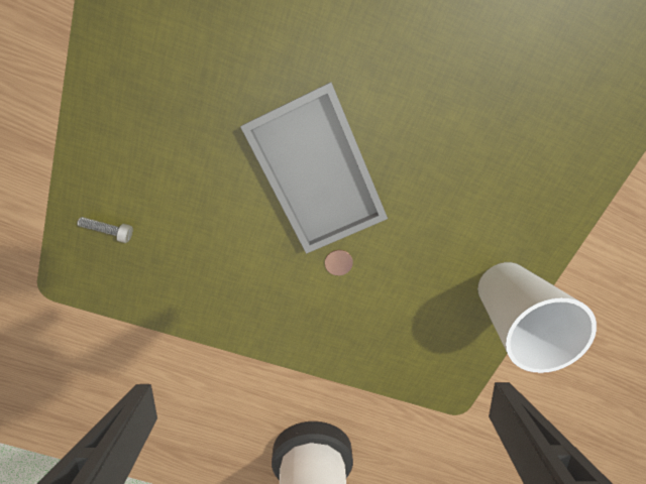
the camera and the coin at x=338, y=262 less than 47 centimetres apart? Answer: yes
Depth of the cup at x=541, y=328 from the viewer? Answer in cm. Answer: approximately 34.4 centimetres
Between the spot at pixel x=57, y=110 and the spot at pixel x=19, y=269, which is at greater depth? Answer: the spot at pixel x=19, y=269
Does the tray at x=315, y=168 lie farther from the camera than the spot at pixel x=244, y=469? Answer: no
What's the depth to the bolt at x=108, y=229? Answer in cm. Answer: approximately 33.2 centimetres
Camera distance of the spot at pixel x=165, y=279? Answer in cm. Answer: approximately 36.3 centimetres
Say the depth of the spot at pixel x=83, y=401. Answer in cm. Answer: approximately 41.5 centimetres
